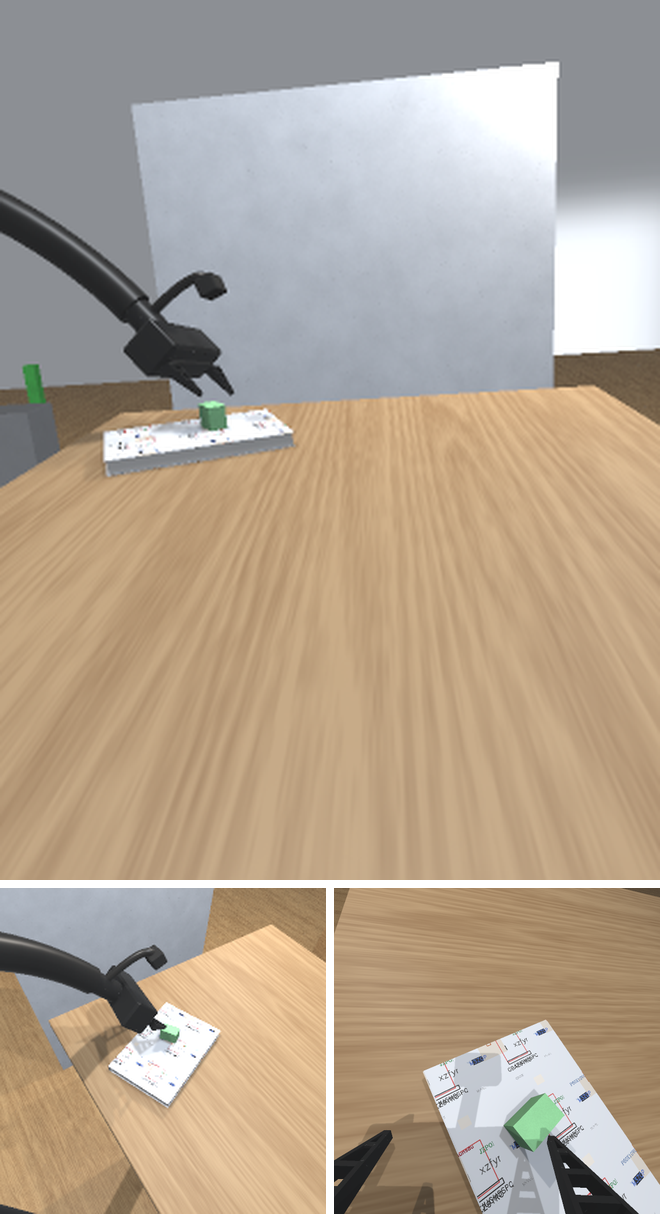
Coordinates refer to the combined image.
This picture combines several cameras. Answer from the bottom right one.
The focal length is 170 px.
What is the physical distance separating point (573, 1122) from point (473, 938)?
10.92 inches

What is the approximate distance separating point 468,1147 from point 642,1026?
297 millimetres

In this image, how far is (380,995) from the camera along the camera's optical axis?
0.188 meters

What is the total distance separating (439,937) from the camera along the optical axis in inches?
9.46

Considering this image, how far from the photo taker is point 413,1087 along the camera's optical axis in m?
0.160

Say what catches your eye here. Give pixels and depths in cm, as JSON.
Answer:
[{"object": "block", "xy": [534, 1121], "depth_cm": 12.5}, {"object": "book", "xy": [499, 1092], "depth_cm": 15.7}]

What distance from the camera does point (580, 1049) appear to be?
217 mm

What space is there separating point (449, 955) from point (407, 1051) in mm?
147

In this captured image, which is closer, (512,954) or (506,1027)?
(506,1027)

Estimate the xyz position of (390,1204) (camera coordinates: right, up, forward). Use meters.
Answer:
(-0.079, -0.114, 0.126)

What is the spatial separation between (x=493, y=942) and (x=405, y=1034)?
193 millimetres

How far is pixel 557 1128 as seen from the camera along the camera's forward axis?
0.509 ft

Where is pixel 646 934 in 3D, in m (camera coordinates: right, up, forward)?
(0.328, 0.255, 0.372)

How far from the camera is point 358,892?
0.242 meters

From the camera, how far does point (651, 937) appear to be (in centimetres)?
37.2

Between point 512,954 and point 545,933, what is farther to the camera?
point 545,933

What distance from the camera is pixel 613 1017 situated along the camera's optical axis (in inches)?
9.90

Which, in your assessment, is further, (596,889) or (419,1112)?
(596,889)
